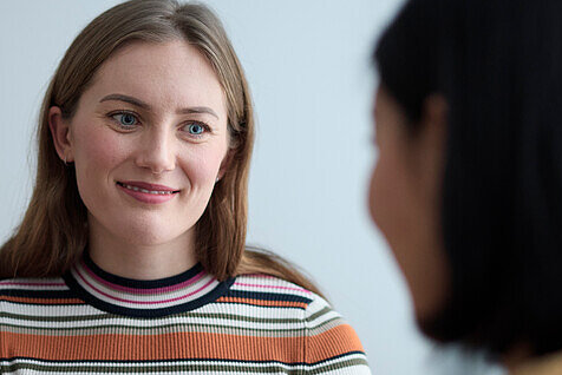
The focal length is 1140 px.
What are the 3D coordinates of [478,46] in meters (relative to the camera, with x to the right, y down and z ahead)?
(0.13, -0.09, 0.78)

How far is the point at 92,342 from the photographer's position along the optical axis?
4.00 feet

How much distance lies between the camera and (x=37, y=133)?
1.34 m

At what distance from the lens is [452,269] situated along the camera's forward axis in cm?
78

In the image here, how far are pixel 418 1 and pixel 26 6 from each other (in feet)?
14.1

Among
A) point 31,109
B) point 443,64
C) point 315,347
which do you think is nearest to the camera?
point 443,64

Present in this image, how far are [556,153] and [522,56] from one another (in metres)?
0.07

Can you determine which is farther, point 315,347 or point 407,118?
point 315,347

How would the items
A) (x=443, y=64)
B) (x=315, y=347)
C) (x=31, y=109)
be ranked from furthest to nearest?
(x=31, y=109), (x=315, y=347), (x=443, y=64)

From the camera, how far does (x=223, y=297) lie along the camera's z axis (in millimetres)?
1281

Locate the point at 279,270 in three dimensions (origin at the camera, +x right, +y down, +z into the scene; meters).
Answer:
(0.00, 0.10, 1.36)

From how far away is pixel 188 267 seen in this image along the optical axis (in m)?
1.31

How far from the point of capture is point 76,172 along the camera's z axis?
50.9 inches

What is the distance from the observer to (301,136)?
15.8ft

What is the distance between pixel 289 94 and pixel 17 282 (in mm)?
3608

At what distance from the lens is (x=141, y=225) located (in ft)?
4.05

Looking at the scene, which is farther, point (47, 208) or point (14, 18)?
point (14, 18)

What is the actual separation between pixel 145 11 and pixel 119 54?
0.21 feet

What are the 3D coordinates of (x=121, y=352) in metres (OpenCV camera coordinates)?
(-0.17, 0.18, 1.22)

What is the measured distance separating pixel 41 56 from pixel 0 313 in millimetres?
3814

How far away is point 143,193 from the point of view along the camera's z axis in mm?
1239

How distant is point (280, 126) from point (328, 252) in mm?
564

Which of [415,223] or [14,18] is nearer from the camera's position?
[415,223]
